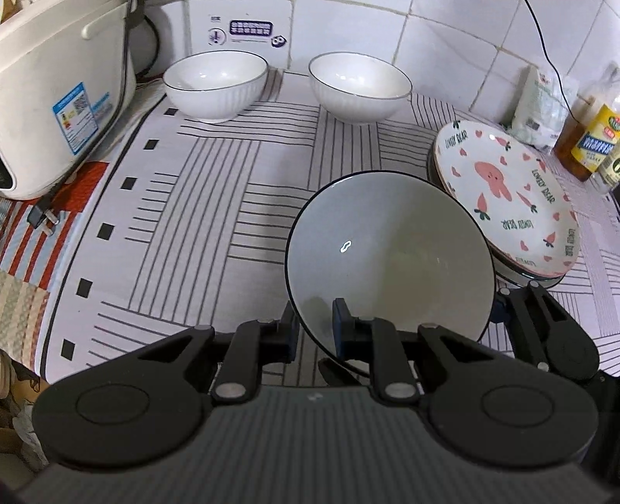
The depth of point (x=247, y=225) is 0.24m.
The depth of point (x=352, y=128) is 0.32m.
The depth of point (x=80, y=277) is 0.19m.
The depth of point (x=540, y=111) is 0.31m.
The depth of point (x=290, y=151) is 0.29m.
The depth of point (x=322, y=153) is 0.29m.
